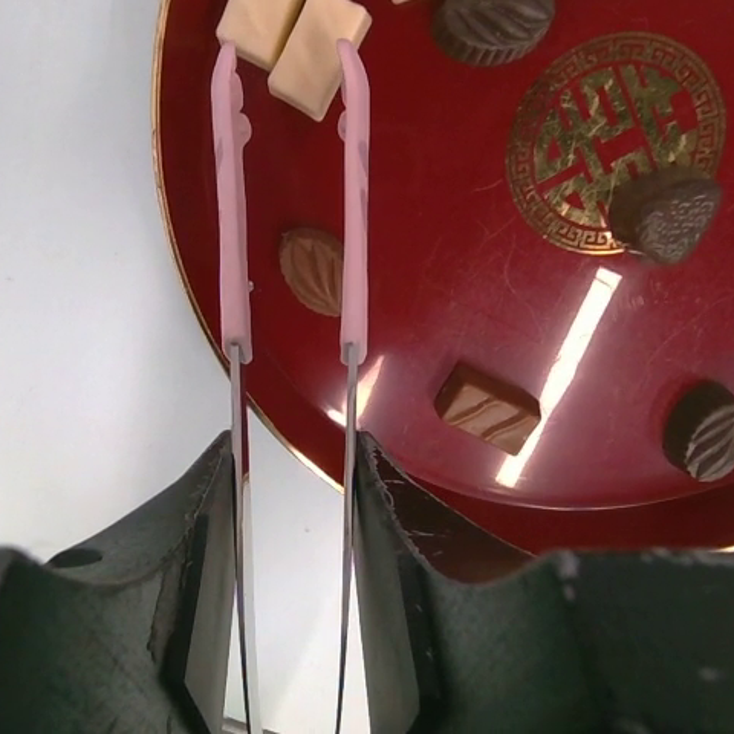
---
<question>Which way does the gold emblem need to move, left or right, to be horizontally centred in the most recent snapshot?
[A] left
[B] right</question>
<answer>[A]</answer>
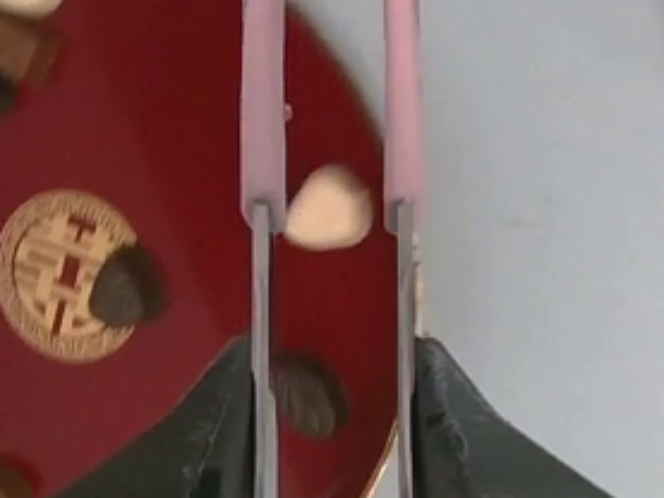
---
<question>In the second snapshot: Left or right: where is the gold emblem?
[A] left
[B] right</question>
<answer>[A]</answer>
